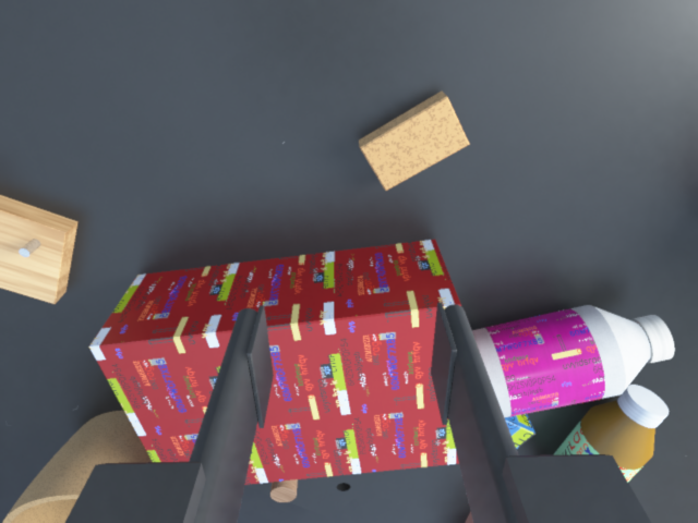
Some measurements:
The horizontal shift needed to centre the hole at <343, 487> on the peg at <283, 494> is 5 cm.
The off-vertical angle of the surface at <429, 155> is 90°.
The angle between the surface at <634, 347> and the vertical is 39°.
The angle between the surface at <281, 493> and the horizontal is 1°.
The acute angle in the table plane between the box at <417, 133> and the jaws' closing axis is 30°.
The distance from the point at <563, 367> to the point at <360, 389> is 13 cm.
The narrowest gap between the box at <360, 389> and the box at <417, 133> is 4 cm.
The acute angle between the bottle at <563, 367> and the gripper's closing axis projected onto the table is 14°.
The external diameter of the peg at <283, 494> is 2 cm.
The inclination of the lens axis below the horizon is 59°.
